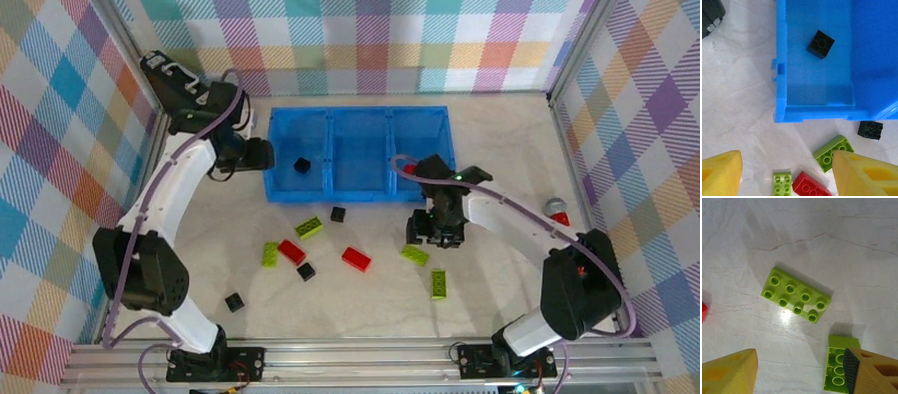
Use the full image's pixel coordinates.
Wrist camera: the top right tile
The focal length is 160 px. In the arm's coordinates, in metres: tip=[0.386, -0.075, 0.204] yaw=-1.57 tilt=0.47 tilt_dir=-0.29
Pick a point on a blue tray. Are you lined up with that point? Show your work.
Blue tray: pixel (821, 112)
Where the gripper would land: (771, 118)
Error right in the picture ≈ 0.068 m
Error up in the picture ≈ 0.014 m
Picture right, in the arm's axes = (cos(yaw), sin(yaw)) = (cos(-1.57), sin(-1.57)) = (0.001, -1.000)
Picture up, in the arm's axes = (-sin(yaw), cos(yaw)) = (1.000, 0.001)
Move = error right * picture right + error up * picture up = 0.068 * (0.001, -1.000) + 0.014 * (1.000, 0.001) = (0.014, -0.068) m
Goal = tip + move = (0.386, -0.075) + (0.014, -0.068) = (0.400, -0.143) m
Length of the move = sqrt(0.014^2 + (-0.068)^2) = 0.069 m
Lined up (within 0.02 m)? 0.069 >= 0.02, so no
